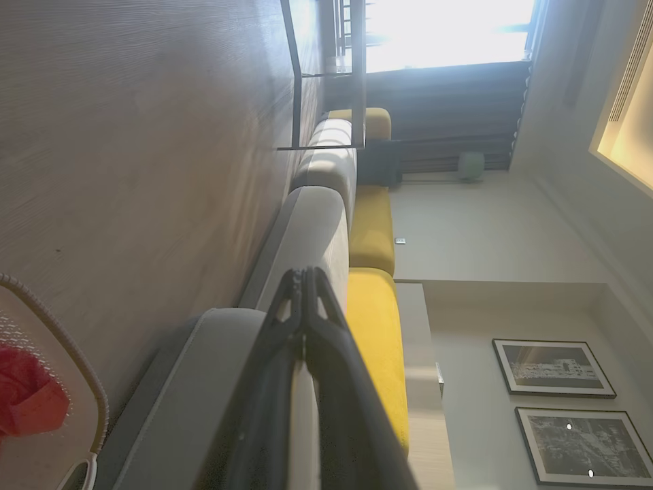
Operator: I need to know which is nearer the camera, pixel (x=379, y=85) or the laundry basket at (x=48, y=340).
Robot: the laundry basket at (x=48, y=340)
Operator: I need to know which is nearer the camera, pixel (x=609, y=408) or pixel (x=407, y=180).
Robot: pixel (x=609, y=408)
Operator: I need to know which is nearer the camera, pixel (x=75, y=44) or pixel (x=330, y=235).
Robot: pixel (x=75, y=44)
